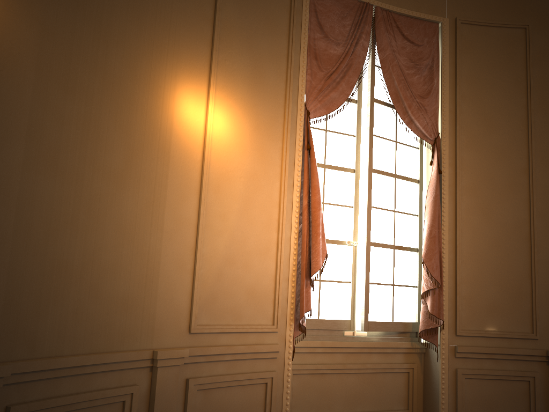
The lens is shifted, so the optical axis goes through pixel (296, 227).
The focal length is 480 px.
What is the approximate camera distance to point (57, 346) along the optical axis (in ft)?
7.19

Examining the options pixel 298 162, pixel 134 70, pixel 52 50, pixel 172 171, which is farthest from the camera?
pixel 298 162

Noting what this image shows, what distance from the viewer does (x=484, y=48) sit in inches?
169

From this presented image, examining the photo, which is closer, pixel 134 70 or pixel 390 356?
pixel 134 70

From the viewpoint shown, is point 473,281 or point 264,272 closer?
point 264,272

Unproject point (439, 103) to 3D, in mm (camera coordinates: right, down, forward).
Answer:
(1279, -1107, 4241)

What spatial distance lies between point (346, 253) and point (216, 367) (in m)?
1.48

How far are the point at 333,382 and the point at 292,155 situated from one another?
1.80m

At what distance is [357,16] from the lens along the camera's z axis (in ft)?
13.2

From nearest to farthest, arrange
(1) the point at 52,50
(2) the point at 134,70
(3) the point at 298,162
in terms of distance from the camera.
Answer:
1. (1) the point at 52,50
2. (2) the point at 134,70
3. (3) the point at 298,162

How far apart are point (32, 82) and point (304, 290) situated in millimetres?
2059

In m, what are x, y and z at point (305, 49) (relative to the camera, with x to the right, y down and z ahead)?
(0.07, -1.38, 3.68)

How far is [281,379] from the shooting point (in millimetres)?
3291

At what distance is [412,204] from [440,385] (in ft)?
5.02

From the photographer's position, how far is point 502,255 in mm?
4037

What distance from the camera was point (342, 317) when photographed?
385 cm

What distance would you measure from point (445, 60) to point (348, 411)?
3106 mm

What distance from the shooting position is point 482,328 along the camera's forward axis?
3936 millimetres

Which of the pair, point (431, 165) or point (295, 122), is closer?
point (295, 122)

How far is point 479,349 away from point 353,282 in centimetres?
115

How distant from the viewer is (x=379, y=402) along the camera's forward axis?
12.8 ft

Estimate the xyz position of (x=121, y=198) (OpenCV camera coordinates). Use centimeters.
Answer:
(-93, -16, 253)

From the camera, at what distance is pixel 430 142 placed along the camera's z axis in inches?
162
